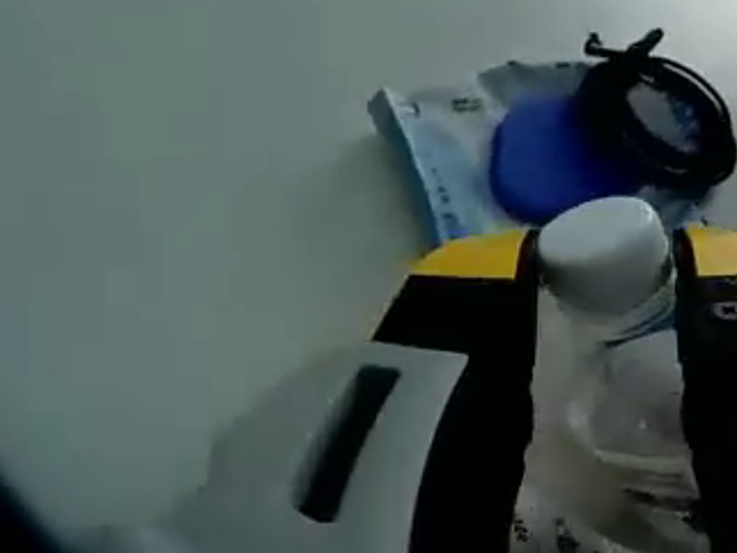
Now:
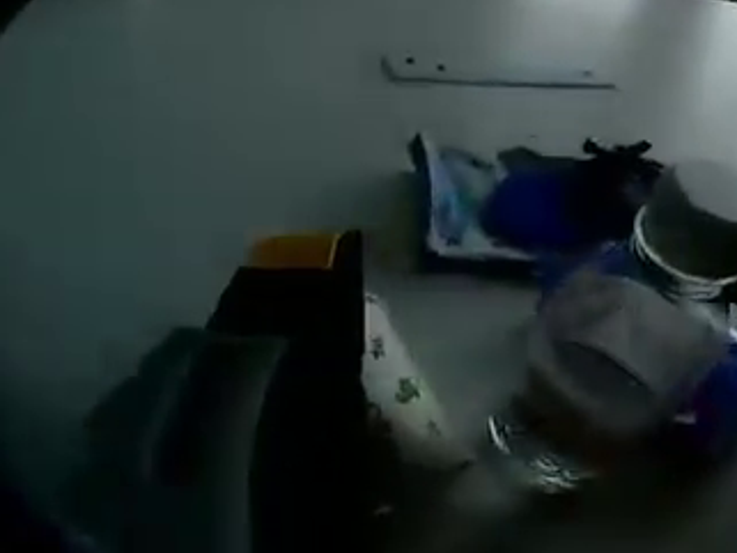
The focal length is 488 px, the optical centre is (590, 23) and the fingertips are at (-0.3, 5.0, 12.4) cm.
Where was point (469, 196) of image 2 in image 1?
[462, 157]
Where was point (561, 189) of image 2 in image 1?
[569, 119]
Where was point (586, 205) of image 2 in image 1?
[597, 133]
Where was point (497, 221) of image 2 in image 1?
[502, 185]
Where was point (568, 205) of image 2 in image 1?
[578, 139]
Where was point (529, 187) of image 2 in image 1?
[533, 126]
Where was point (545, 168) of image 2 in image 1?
[546, 90]
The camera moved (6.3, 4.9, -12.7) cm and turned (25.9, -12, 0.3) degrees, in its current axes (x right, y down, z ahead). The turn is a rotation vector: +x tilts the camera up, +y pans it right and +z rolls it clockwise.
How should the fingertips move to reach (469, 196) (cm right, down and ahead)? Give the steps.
Same point in image 1: (462, 157)
Lens distortion: small
Corrected for the turn = (462, 157) rotated by (-25.9, 12, -0.3) degrees = (550, 440)
Shift in y = 440 − 196 = 244 px
Pixels from centre = 440 − 23 = 417 px
Depth = (focal length × move down − pixels from centre × move ahead) ÷ shift = (488 × 4.9 − 417 × (-12.7)) ÷ 244 = (2391.2 − (-5295.9)) ÷ 244 = 7687.1 ÷ 244 = 31.5 cm
Right of the camera ≈ -8.4 cm
Down from the camera ≈ 12.0 cm
Offset = (right, down, depth) − fingertips = (-8.4, 12.0, 31.5) − (-0.3, 5.0, 12.4) = (-8.1, 7.0, 19.1) cm
Between the fingers? no
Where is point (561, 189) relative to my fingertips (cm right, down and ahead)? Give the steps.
Same point in image 1: (569, 119)
Lens distortion: small
Corrected for the turn = (569, 119) rotated by (-25.9, 12, -0.3) degrees = (682, 396)
Shift in y = 396 − 189 = 207 px
Pixels from centre = 396 − 23 = 373 px
Depth = (focal length × move down − pixels from centre × move ahead) ÷ shift = (488 × 4.9 − 373 × (-12.7)) ÷ 207 = (2391.2 − (-4737.1)) ÷ 207 = 7128.3 ÷ 207 = 34.4 cm
Right of the camera ≈ -2.1 cm
Down from the camera ≈ 12.2 cm
Offset = (right, down, depth) − fingertips = (-2.1, 12.2, 34.4) − (-0.3, 5.0, 12.4) = (-1.8, 7.2, 22.0) cm
Between the fingers? no
